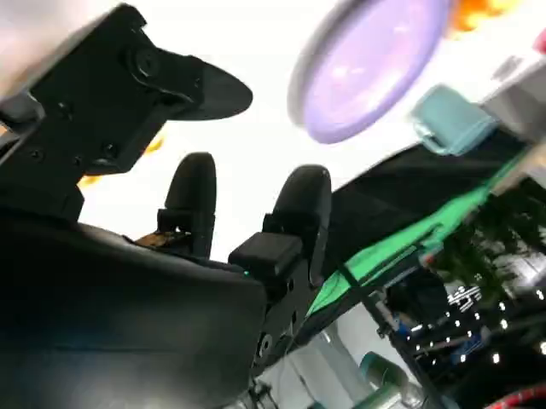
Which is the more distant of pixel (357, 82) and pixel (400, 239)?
pixel (400, 239)

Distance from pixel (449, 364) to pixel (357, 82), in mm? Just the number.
5725

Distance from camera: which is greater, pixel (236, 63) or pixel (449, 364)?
pixel (449, 364)

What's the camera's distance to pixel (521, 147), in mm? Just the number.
975

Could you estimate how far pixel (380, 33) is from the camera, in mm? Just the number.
344

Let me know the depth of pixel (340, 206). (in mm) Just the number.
950

